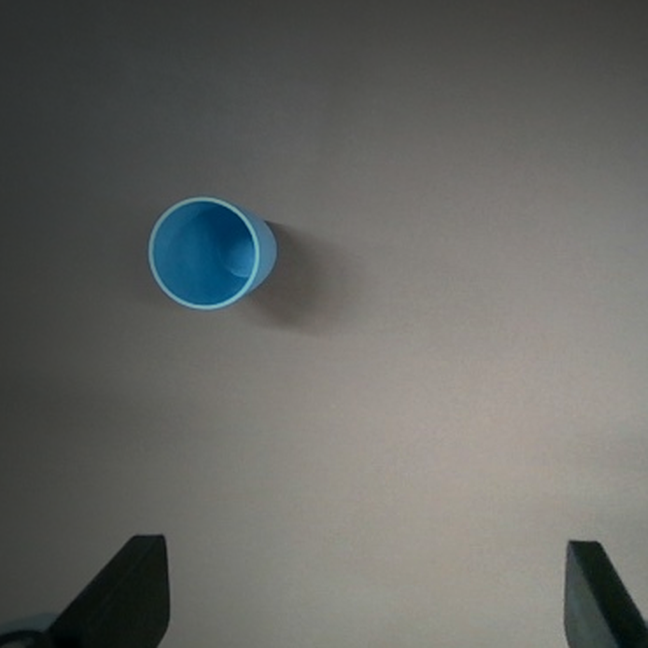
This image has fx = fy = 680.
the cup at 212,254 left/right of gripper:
left
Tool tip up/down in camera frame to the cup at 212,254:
up
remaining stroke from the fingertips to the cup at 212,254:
42 centimetres
